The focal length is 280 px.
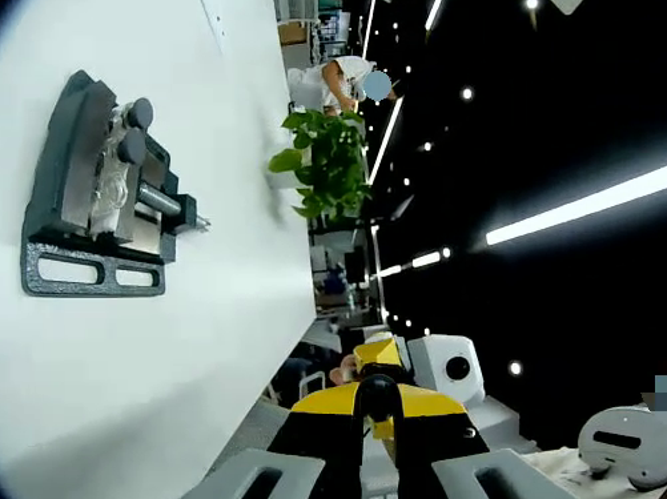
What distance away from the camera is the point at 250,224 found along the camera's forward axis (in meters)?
0.57

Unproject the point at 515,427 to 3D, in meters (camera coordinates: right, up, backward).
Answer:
(2.170, -2.202, -2.401)

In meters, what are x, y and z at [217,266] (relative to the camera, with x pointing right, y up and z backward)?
(-0.163, -0.022, -0.371)

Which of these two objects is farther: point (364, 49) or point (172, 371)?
point (364, 49)

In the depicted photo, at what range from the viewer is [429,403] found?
8.4 centimetres

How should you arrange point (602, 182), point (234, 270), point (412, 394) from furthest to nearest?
point (602, 182)
point (234, 270)
point (412, 394)

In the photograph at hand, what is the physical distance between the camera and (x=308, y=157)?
2.364ft

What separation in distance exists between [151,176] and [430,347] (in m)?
0.28

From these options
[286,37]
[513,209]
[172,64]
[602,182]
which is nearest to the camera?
[172,64]

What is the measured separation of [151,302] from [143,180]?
0.10 metres

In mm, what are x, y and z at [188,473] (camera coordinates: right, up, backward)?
(-144, -197, -170)

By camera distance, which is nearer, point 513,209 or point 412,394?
point 412,394

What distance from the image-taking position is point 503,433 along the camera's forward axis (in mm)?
2403

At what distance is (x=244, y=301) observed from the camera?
18.47 inches

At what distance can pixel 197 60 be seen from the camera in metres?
0.28

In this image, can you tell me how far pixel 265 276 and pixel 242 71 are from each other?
471mm

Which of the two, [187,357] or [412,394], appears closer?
[412,394]

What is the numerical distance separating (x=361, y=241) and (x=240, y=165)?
5439 millimetres

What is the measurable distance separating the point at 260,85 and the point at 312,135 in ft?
0.70

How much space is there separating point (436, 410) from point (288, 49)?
5.54m

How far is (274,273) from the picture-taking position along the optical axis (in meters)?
0.76

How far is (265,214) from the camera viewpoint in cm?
71.9

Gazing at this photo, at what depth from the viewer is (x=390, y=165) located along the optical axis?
5.79m
